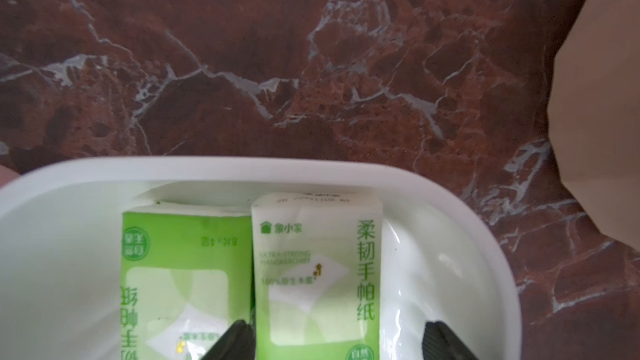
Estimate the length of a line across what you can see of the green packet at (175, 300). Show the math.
Actual size ≈ 5.1 cm
Opposite edges: (120, 299), (251, 302)
Apparent size = √((251 − 120)² + (302 − 299)²) = 131 px
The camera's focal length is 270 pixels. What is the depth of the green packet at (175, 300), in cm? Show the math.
Distance from the camera = focal length × actual size / apparent size = 270 × 5.1 / 131 = 10.5 cm
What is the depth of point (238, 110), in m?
0.13
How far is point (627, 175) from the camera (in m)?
0.10
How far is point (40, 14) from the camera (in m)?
0.12
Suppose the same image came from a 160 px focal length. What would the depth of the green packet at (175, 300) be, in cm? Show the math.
Distance from the camera = focal length × actual size / apparent size = 160 × 5.1 / 131 = 6.2 cm
